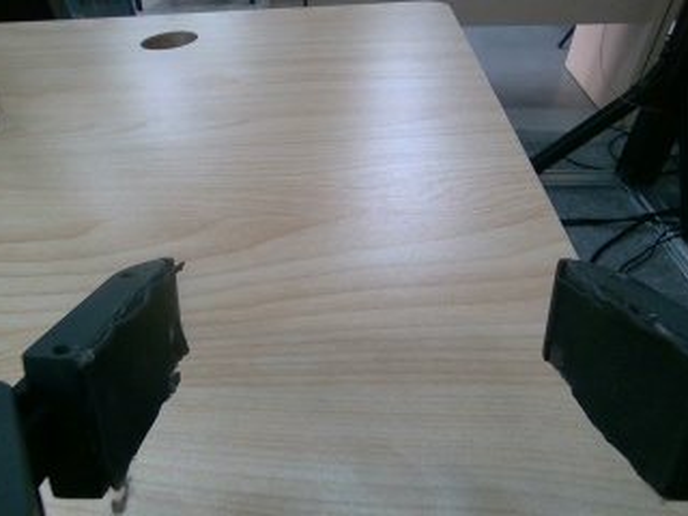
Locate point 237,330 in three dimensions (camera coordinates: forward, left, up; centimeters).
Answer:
(15.8, 3.6, -2.5)

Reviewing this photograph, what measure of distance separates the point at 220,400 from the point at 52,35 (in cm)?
45.8

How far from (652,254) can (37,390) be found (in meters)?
1.29

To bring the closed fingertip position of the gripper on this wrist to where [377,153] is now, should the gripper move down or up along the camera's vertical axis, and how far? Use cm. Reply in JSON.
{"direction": "up", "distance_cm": 6.0}

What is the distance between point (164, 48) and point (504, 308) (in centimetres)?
36.0

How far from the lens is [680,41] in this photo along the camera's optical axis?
1.07 m

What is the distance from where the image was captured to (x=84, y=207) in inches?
8.47

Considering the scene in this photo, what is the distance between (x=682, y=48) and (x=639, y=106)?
0.506 feet

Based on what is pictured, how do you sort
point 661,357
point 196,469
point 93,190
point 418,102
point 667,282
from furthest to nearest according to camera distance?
point 667,282 > point 418,102 > point 93,190 > point 196,469 > point 661,357

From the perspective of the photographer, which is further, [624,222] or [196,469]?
[624,222]

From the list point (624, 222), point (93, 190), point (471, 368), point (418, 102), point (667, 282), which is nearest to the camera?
point (471, 368)

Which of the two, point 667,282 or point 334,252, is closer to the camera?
point 334,252

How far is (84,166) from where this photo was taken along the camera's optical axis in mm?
243

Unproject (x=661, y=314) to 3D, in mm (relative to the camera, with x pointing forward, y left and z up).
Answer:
(71, -47, -9)

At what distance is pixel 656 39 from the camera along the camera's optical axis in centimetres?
142.3

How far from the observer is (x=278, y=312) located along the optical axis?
16.4 cm

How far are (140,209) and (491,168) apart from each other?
0.17m

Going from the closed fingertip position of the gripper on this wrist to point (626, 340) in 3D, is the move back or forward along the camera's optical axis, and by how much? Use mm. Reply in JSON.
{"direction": "back", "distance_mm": 39}

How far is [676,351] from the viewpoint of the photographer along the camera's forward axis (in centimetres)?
6.5

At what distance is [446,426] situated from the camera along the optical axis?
131 mm

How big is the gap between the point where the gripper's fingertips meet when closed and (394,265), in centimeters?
6.9

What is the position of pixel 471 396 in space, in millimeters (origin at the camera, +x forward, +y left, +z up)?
(138, -37, -40)

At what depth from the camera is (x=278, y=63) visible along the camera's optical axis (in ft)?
1.14

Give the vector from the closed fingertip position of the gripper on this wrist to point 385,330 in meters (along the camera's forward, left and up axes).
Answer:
(0.044, -0.010, -0.018)

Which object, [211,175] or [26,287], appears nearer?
[26,287]

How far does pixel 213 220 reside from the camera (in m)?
0.20

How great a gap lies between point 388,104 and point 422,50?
0.10 meters
